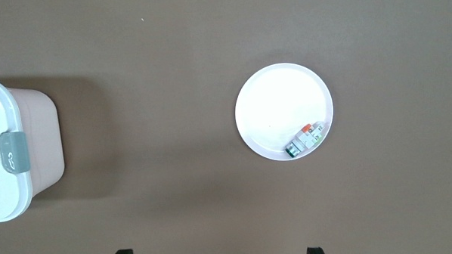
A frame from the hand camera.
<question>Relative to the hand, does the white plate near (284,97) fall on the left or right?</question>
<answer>right</answer>
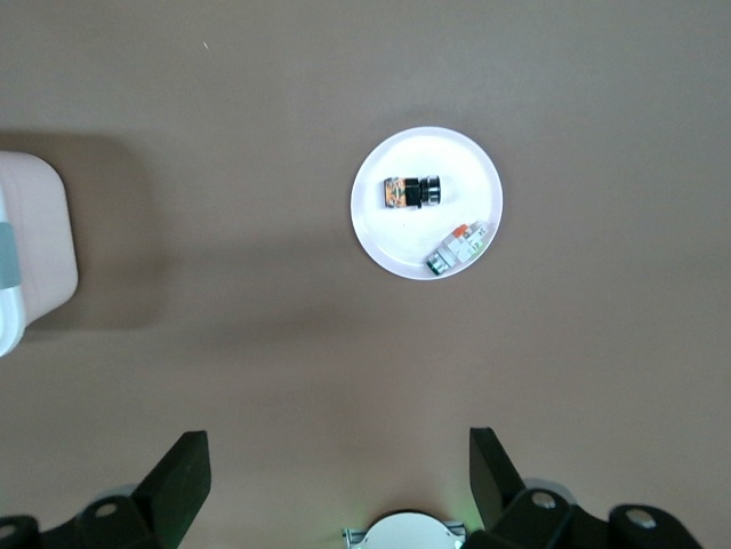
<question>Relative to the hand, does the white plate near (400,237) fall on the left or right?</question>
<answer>right</answer>
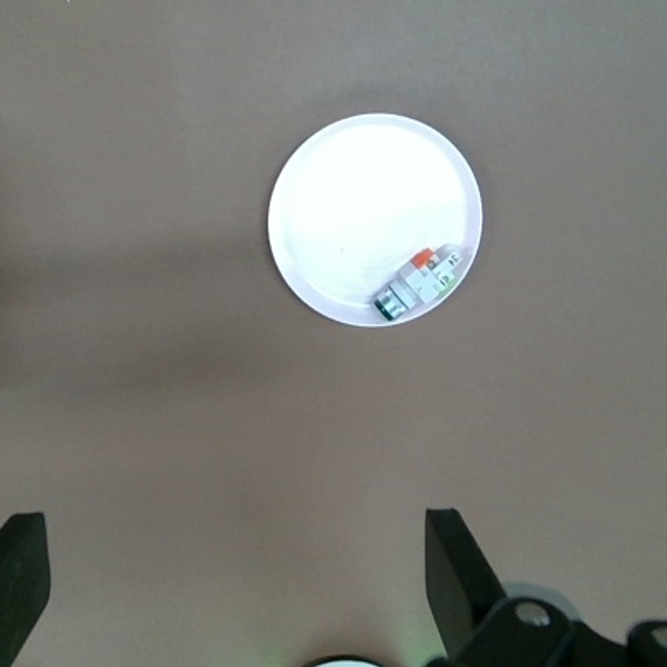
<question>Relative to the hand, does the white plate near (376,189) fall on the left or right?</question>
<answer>right</answer>
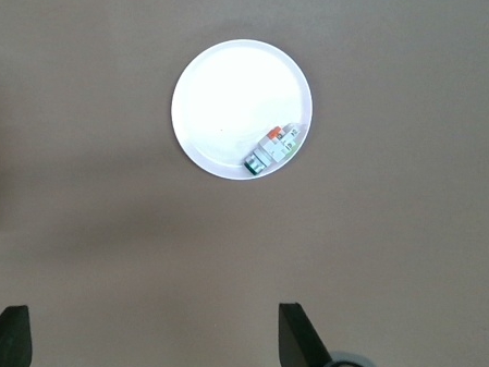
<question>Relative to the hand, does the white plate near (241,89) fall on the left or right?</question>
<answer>right</answer>
